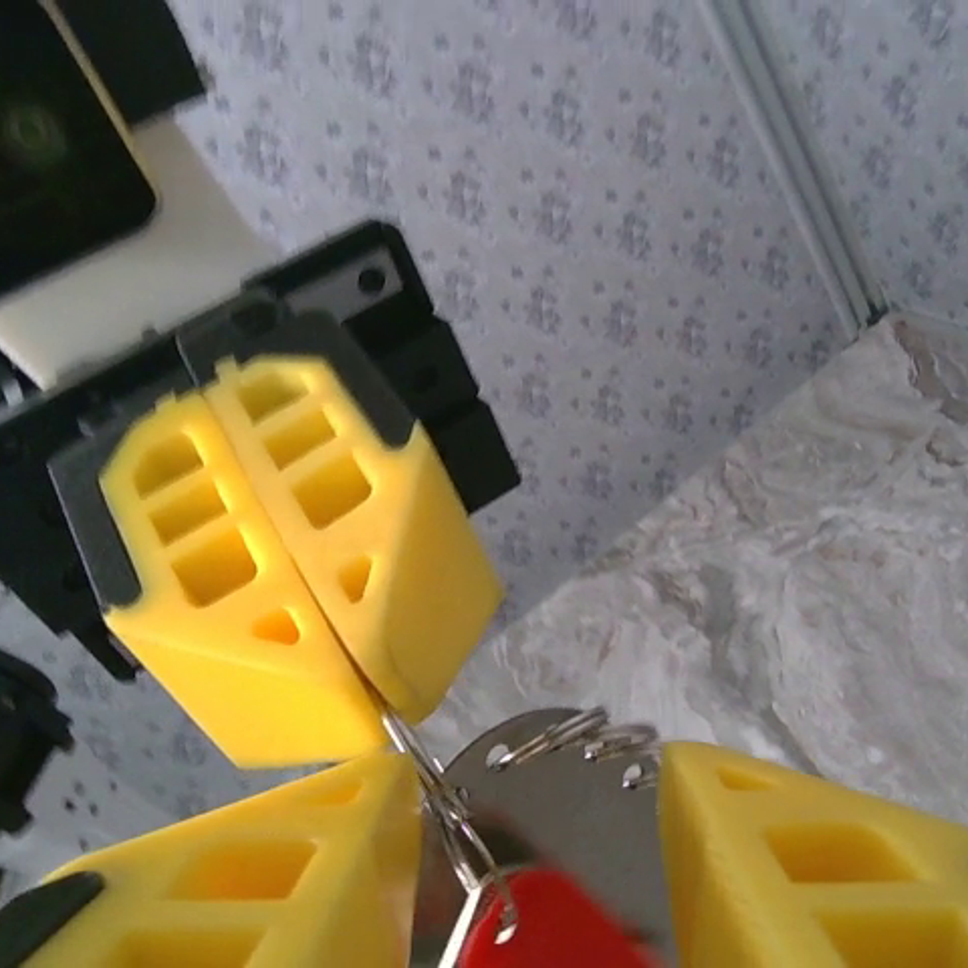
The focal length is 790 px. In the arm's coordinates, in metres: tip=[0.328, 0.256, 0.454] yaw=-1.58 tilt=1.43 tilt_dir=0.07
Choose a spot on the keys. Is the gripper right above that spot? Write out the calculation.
Keys: at (531, 918)
Going straight down, the gripper lands: below the image
Gap right in the image ≈ -0.011 m
Gap up in the image ≈ -0.006 m (as if seen from straight overhead; perspective puts the point's pixel above the landing spot)
Image right, in the arm's axes = (cos(yaw), sin(yaw)) = (cos(-1.58), sin(-1.58)) = (-0.009, -1.000)
Image up, in the arm's axes = (-sin(yaw), cos(yaw)) = (1.000, -0.009)
Move = gap right × image right + gap up × image up = -0.011 × (-0.009, -1.000) + (-0.006) × (1.000, -0.009) = (-0.006, 0.011) m
New position = tip + move = (0.328, 0.256) + (-0.006, 0.011) = (0.322, 0.267) m
Length of the move = √((-0.006)² + 0.011²) = 0.013 m
Lined up (within 0.02 m)? 0.013 < 0.02, so yes
